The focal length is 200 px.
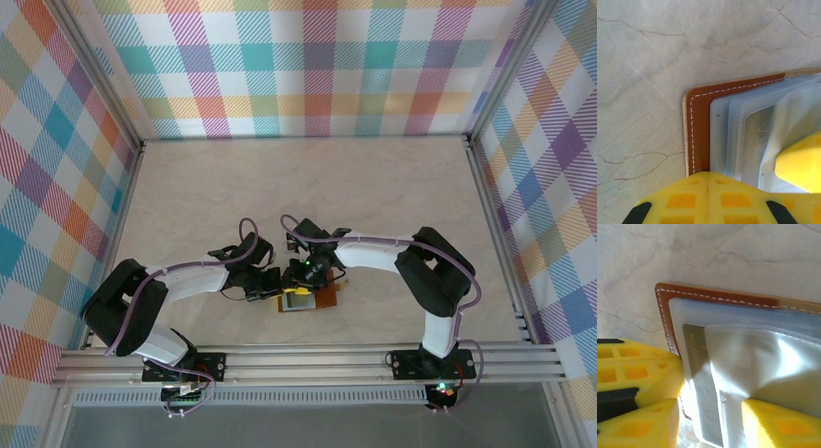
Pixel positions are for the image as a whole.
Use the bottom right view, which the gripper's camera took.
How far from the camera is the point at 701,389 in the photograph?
0.109m

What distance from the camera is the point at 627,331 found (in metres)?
0.138

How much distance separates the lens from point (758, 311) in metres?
0.072

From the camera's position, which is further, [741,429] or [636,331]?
[636,331]

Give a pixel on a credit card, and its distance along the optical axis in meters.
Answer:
[697, 364], 0.101 meters

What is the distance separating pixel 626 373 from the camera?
89 millimetres

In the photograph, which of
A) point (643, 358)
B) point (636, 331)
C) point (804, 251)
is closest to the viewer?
point (804, 251)

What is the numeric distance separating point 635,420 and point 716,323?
48 millimetres

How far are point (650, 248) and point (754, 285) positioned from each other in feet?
0.169

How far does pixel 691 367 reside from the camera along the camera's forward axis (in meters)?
0.105

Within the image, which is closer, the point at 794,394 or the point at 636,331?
the point at 794,394

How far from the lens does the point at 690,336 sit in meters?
0.094

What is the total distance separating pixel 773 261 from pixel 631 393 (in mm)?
71

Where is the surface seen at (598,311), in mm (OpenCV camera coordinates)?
(-83, -18, 146)

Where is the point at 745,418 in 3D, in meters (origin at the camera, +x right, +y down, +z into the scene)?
(0.017, 0.039, 0.093)

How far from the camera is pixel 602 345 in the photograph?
104 mm

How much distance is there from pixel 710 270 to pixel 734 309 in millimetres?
19

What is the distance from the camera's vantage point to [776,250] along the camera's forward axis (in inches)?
2.42
